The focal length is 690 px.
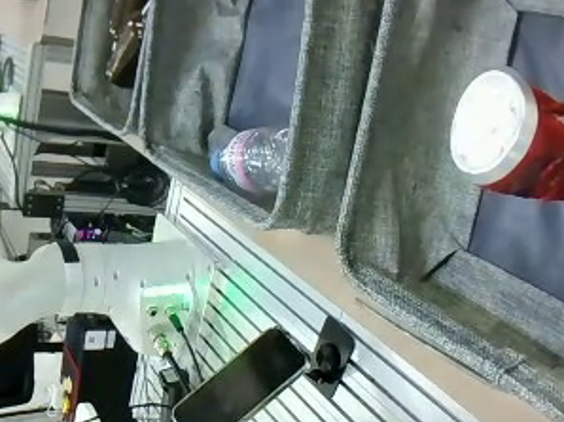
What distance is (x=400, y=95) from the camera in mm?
432

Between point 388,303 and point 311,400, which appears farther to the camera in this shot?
point 311,400

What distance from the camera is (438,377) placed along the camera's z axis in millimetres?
465

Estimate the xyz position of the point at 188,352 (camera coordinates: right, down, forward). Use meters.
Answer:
(-0.148, 0.226, 1.071)

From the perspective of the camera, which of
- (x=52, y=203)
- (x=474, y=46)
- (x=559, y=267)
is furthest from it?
(x=52, y=203)

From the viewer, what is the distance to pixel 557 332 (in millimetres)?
380

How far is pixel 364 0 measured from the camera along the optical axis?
475 millimetres

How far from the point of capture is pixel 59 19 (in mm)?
2171

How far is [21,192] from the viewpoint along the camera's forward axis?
2520mm

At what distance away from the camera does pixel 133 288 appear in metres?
1.041

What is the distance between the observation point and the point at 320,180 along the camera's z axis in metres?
0.501

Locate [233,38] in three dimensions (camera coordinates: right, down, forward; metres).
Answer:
(-0.049, -0.184, 0.716)

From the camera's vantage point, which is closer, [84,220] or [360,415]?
[360,415]

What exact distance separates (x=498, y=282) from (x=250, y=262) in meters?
0.571

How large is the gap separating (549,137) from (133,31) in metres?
0.682

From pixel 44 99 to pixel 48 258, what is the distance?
4.923ft

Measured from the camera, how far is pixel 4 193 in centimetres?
257.7

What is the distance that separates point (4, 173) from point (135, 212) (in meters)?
0.564

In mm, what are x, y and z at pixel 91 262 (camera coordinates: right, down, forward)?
(-302, 79, 1060)

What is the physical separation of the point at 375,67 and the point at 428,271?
0.142 metres

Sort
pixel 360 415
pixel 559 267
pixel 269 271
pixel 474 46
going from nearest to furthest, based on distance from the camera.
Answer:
pixel 559 267, pixel 474 46, pixel 360 415, pixel 269 271

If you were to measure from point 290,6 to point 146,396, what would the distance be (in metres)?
0.820

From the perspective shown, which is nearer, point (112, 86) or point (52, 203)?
point (112, 86)
